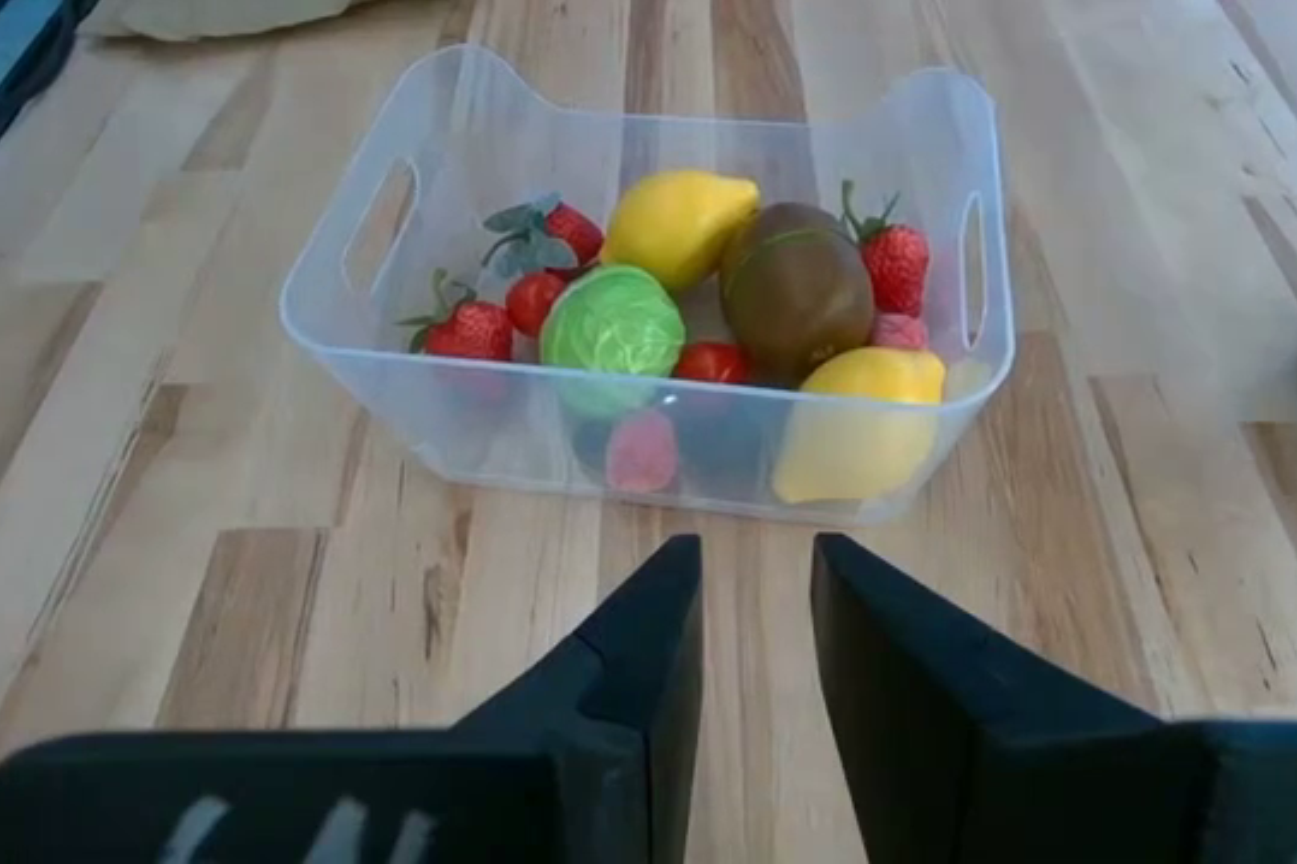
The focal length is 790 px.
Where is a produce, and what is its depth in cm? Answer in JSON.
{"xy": [687, 205], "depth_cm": 28.3}
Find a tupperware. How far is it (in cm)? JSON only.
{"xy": [482, 145], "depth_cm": 31.7}
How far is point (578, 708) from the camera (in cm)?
6.1
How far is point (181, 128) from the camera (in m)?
0.39
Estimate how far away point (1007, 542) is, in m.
0.25
